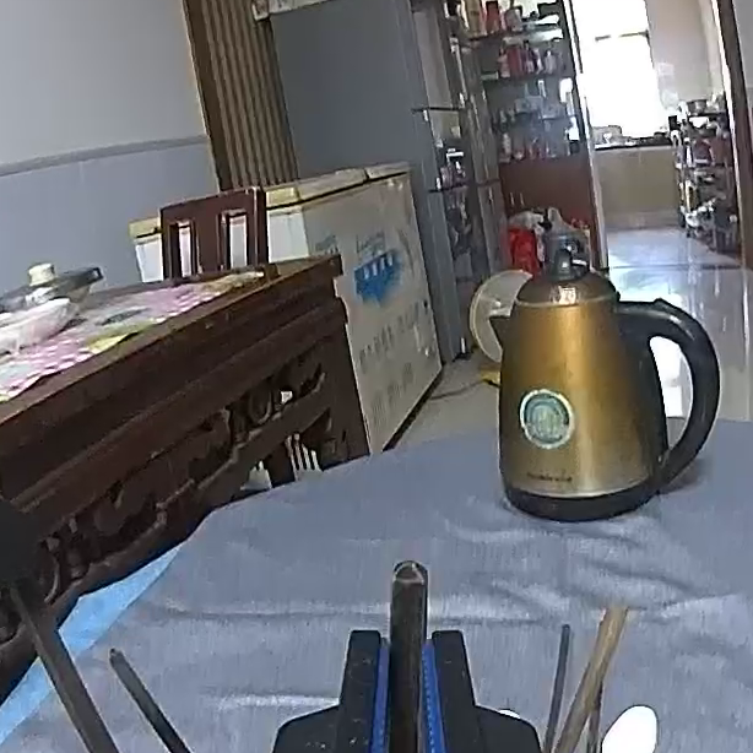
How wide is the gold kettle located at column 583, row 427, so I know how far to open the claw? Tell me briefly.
Probably around 0.205m.

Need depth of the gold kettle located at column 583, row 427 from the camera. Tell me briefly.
Close to 0.633m.

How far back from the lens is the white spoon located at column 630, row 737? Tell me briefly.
Estimated at 0.416m.

